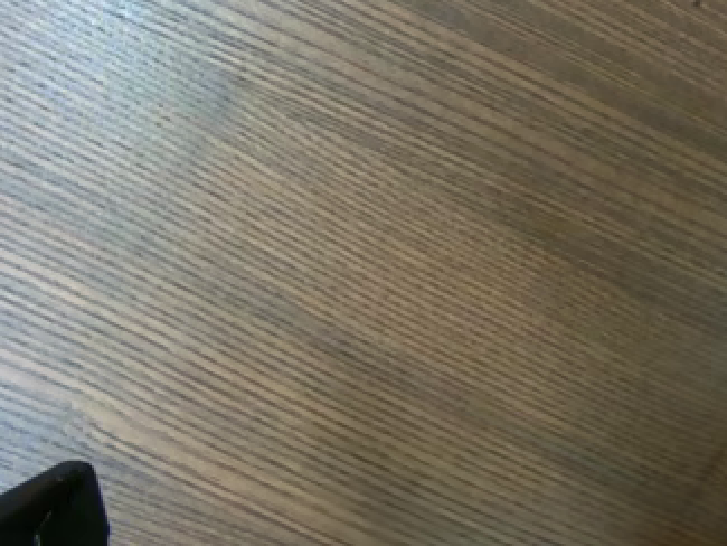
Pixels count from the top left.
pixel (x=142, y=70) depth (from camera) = 7.2 inches
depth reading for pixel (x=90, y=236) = 7.5 inches
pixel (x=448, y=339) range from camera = 7.6 inches
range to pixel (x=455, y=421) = 7.7 inches
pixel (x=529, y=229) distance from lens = 7.4 inches
